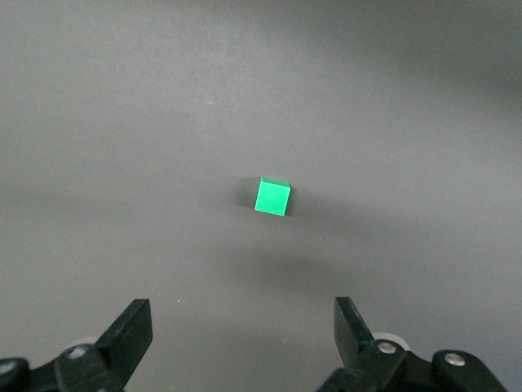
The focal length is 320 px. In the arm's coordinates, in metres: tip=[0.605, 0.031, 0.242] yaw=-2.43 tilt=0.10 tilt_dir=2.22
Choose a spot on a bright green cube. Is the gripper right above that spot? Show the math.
Bright green cube: at (274, 191)
Where the gripper would land: (256, 212)
Offset right in the picture ≈ 0.022 m
Offset up in the picture ≈ 0.033 m
Picture right, in the arm's axes = (cos(yaw), sin(yaw)) = (cos(-2.43), sin(-2.43)) = (-0.757, -0.653)
Picture up, in the arm's axes = (-sin(yaw), cos(yaw)) = (0.653, -0.757)
Move = offset right × picture right + offset up × picture up = 0.022 × (-0.757, -0.653) + 0.033 × (0.653, -0.757) = (0.005, -0.039) m
Target = tip + move = (0.605, 0.031) + (0.005, -0.039) = (0.610, -0.008) m
Length of the move = √(0.005² + (-0.039)²) = 0.039 m
Lined up (within 0.02 m)? 0.039 ≥ 0.02, so no
